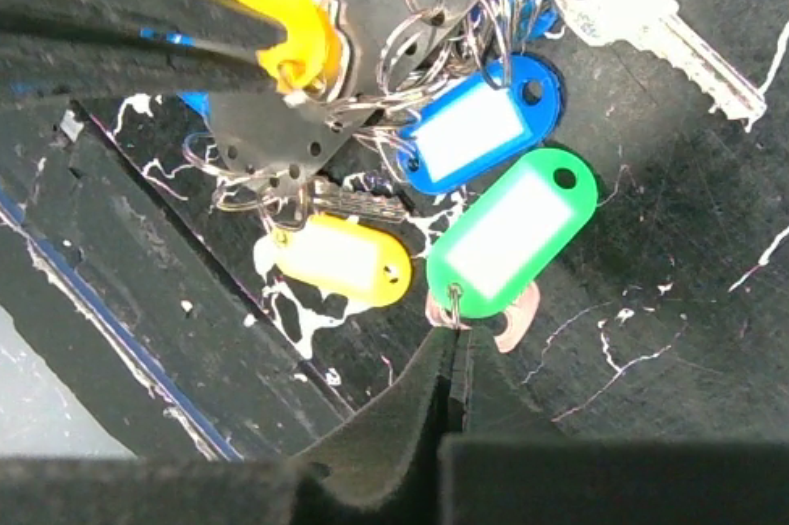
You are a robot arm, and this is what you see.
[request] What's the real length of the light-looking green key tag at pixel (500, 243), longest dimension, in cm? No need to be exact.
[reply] Around 5 centimetres
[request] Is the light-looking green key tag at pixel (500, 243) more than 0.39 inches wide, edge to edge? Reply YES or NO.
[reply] YES
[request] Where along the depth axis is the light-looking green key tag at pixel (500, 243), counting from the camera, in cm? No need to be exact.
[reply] Around 16 centimetres
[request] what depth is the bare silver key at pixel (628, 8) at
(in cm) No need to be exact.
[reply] Around 15 centimetres
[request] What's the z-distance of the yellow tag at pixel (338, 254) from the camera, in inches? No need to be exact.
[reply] Around 8 inches
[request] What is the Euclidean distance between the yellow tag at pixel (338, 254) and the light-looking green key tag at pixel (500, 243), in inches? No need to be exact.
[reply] Around 3 inches
